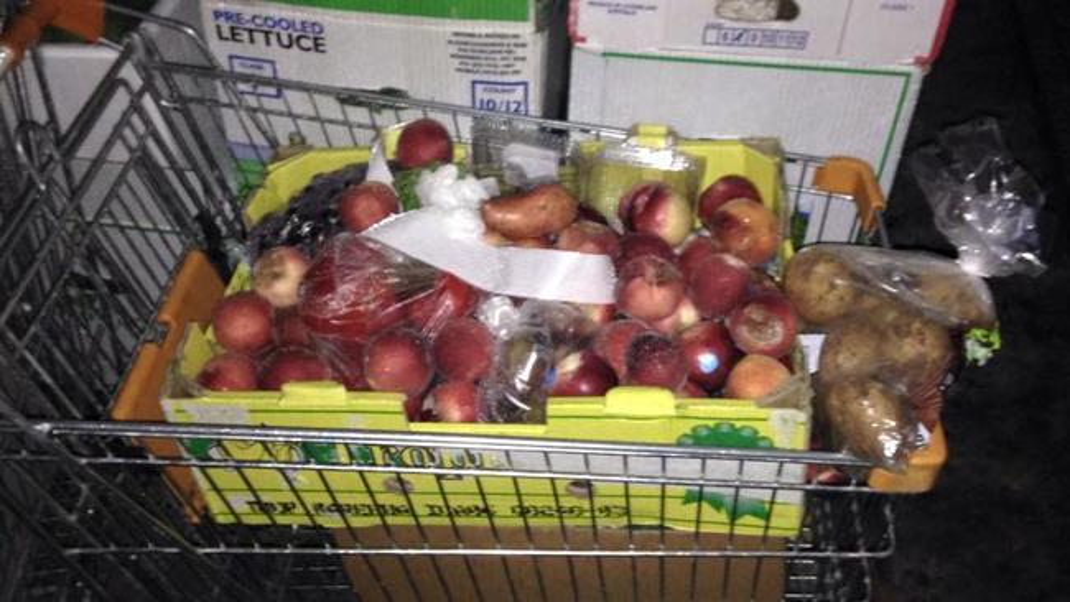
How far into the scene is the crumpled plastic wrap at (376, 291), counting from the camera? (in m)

1.295

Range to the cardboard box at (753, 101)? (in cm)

161.1

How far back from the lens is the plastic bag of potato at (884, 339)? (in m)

1.237

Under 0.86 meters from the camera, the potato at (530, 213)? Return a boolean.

false

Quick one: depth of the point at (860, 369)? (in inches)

48.6

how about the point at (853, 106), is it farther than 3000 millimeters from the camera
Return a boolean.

false

